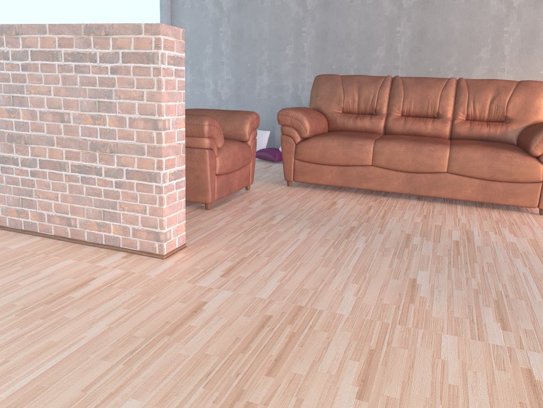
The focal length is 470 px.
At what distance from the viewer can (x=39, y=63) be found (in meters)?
2.25

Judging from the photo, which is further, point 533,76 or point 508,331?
point 533,76

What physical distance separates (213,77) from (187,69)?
1.24 feet

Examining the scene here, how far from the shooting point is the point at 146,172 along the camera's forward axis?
2172mm

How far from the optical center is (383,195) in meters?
3.81

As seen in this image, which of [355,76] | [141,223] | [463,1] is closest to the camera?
[141,223]

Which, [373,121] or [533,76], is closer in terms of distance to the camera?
[373,121]

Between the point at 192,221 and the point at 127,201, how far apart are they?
0.68 meters

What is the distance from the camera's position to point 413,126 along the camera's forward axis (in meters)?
4.09

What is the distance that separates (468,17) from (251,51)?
2.41 m

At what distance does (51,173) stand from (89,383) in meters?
1.39

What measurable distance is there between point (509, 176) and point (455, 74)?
1.97m

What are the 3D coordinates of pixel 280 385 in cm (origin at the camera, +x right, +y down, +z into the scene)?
(2, 51, 133)

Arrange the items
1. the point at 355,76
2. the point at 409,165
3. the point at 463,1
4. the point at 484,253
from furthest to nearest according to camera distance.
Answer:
the point at 463,1, the point at 355,76, the point at 409,165, the point at 484,253

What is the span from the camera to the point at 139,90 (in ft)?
6.87

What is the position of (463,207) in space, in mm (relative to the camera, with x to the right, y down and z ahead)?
(1436, 30, 3513)

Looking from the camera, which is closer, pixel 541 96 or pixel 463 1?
pixel 541 96

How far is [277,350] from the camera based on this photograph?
59.1 inches

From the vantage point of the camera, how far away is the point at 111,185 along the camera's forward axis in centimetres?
226

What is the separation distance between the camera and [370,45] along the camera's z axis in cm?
517

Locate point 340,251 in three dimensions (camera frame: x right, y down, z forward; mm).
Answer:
(357, 247, 2448)

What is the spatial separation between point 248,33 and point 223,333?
15.5 feet

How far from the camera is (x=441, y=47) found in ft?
16.2
